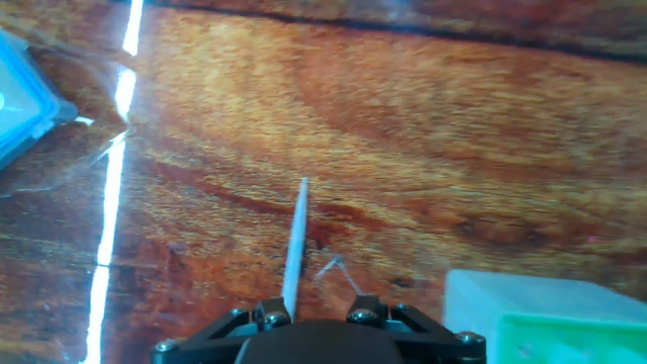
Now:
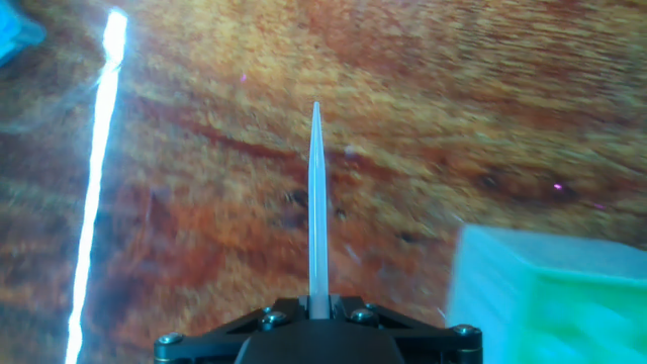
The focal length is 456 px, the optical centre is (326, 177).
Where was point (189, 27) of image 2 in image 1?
[201, 103]
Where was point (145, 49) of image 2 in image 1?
[163, 121]
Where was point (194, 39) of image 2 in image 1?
[206, 113]
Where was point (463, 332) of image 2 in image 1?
on the gripper
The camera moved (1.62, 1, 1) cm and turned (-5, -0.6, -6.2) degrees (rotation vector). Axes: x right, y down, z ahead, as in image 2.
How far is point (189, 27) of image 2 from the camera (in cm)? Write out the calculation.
In image 1: (201, 103)
Lens distortion: small
Without the rotation = (201, 103) rotated by (5, 0.6, 6.2) degrees = (215, 49)
Disparity in x = 215 - 189 = 26 px
Pixels from centre = 215 - 326 = -111 px
Depth = (focal length × move right - pixels from centre × move ahead) / disparity = (456 × 1.62 - (-111) × 1) / 26 = (738.72 - (-111)) / 26 = 849.72 / 26 = 32.7 cm
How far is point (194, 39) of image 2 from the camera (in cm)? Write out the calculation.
In image 1: (206, 113)
Lens distortion: small
Without the rotation = (206, 113) rotated by (5, 0.6, 6.2) degrees = (219, 59)
Disparity in x = 219 - 194 = 25 px
Pixels from centre = 219 - 326 = -107 px
Depth = (focal length × move right - pixels from centre × move ahead) / disparity = (456 × 1.62 - (-107) × 1) / 25 = (738.72 - (-107)) / 25 = 845.72 / 25 = 33.8 cm
